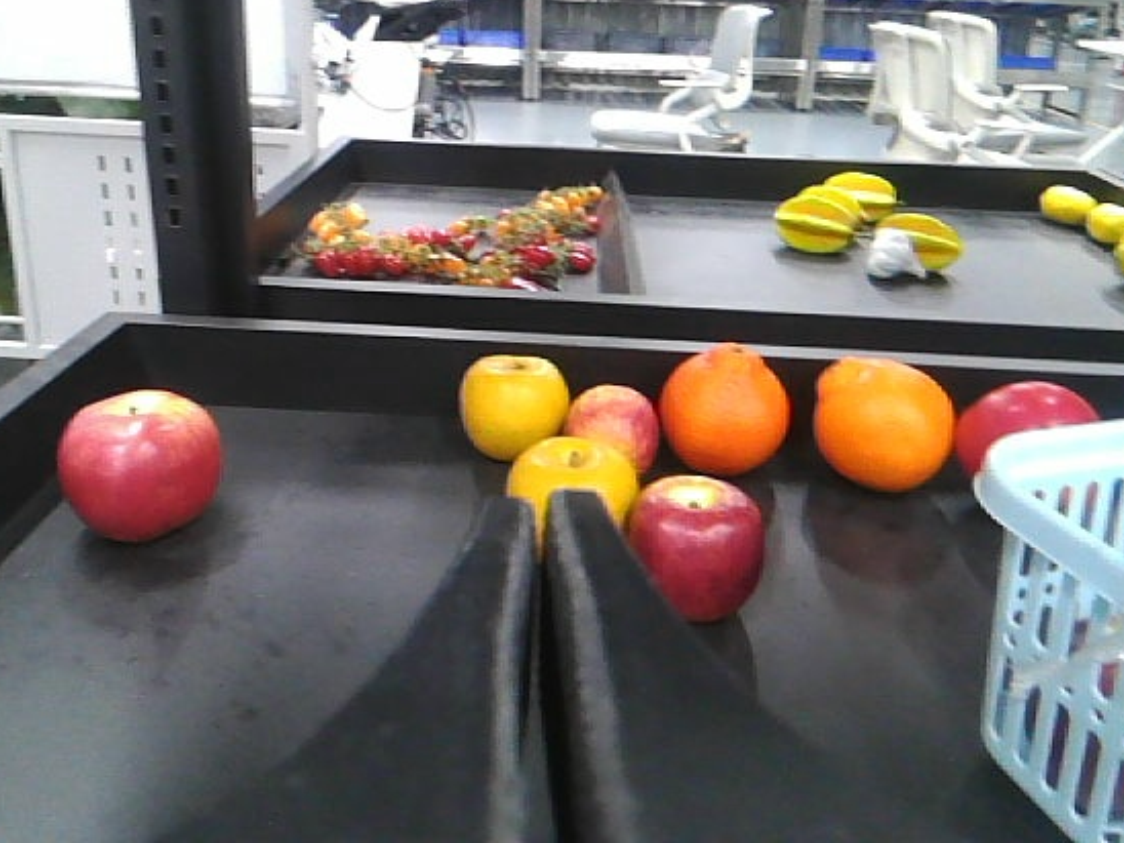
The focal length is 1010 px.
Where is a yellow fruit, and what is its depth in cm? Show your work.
Location: (1067, 206)
Edges: (1040, 196), (1088, 212)
Span in the image = √((1088 − 1040)² + (212 − 196)²) = 51 px
True span ≈ 7.4 cm
Distance from the camera = focal length × true span ÷ span in the image = 1010 × 7.4 ÷ 51 = 146.5 cm
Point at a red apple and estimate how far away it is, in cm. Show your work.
Location: (612, 413)
Edges: (574, 398), (660, 443)
Span in the image = √((660 − 574)² + (443 − 398)²) = 97 px
True span ≈ 6.9 cm
Distance from the camera = focal length × true span ÷ span in the image = 1010 × 6.9 ÷ 97 = 71.8 cm
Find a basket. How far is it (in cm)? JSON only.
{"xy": [1090, 503], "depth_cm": 50.9}
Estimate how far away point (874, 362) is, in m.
0.747
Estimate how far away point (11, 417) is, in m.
0.653
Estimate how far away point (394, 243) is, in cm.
119.7
